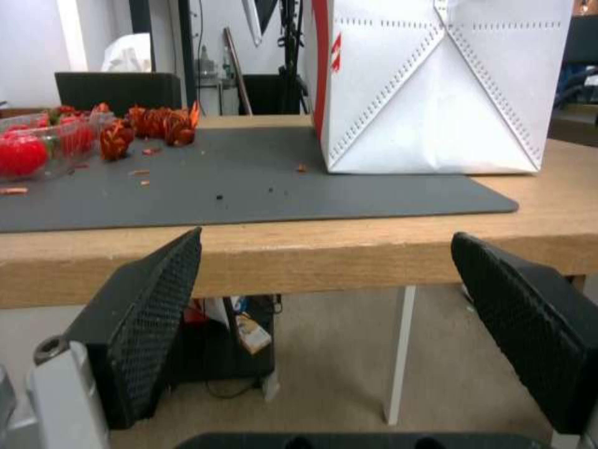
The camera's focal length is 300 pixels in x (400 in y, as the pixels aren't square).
From the viewpoint of this photo, the bag @ (436, 93) is 10 inches away.
The surface at (550, 58) has a depth from the camera of 10 inches.
From the lens, the surface at (294, 164) is about 12 inches away.
From the viewpoint of this photo, the surface at (389, 305) is 61 inches away.
